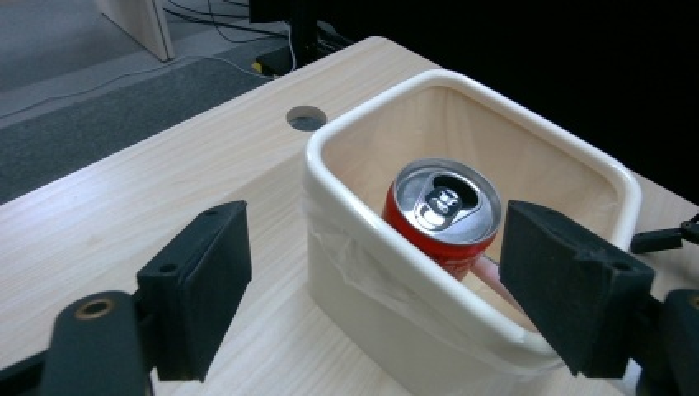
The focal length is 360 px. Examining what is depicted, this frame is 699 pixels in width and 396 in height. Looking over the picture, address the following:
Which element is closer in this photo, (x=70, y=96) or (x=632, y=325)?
(x=632, y=325)

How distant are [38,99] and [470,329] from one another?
1.74 meters

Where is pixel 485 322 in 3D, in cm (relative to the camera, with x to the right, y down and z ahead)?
(5.5, 5.0, 14.3)

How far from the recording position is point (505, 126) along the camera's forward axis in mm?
254

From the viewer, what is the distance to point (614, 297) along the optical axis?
0.07 meters

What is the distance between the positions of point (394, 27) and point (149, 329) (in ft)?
4.60

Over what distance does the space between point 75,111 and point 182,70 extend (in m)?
0.44

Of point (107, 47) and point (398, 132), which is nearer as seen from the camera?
point (398, 132)

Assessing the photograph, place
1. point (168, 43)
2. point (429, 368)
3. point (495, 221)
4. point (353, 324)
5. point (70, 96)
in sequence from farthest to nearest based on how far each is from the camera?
1. point (168, 43)
2. point (70, 96)
3. point (353, 324)
4. point (429, 368)
5. point (495, 221)

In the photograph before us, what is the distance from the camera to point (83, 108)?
1.32m

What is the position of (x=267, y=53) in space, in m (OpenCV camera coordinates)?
(-0.378, -0.669, 1.649)

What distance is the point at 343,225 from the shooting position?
17.3cm

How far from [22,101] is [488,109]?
1.70 metres

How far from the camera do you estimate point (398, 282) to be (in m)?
0.17

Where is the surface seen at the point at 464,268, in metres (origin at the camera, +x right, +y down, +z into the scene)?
(0.056, 0.034, 0.174)

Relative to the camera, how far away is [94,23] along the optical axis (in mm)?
1688

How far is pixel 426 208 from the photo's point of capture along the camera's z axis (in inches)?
6.69

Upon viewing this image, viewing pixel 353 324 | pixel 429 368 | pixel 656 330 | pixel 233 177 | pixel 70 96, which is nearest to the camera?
pixel 656 330

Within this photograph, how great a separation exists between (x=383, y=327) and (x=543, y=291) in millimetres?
153

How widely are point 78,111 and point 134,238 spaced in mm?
1345

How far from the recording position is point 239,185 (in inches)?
14.09

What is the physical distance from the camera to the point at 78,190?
0.33m
